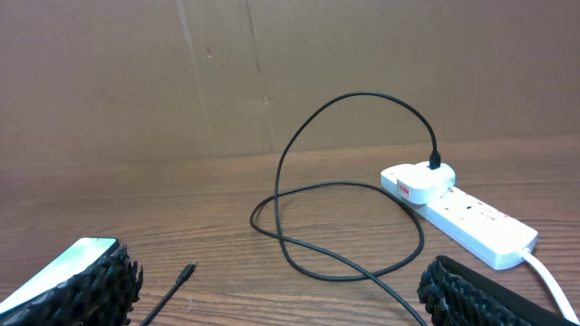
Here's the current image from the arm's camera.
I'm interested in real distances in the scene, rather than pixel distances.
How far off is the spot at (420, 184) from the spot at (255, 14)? 42 cm
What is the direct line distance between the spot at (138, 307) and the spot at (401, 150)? 50 cm
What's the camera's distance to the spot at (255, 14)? 55 cm
